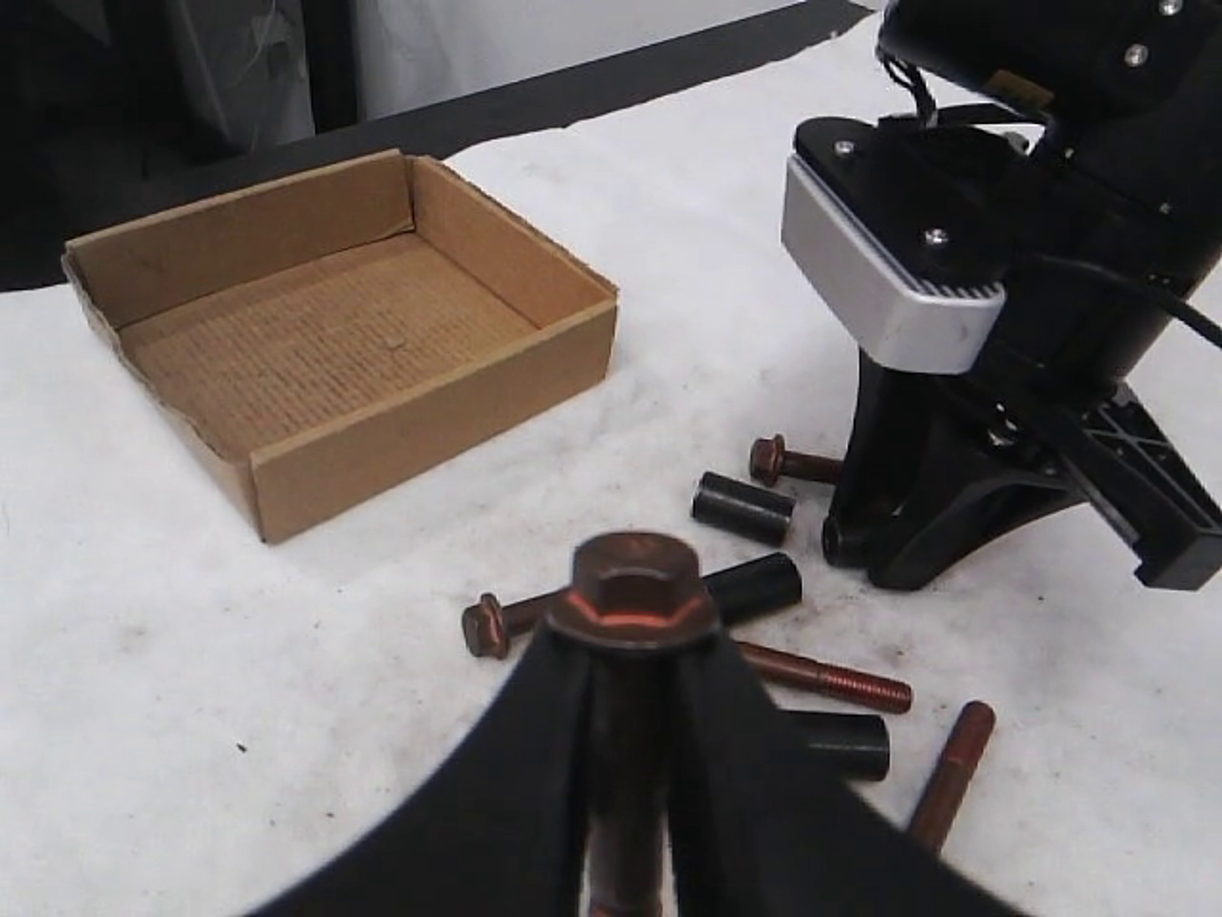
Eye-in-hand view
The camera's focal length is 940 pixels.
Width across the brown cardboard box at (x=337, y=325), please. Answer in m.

About 0.162 m

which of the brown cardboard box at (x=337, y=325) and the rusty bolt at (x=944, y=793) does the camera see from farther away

The brown cardboard box

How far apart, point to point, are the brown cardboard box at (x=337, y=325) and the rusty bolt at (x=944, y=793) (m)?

About 0.292 m

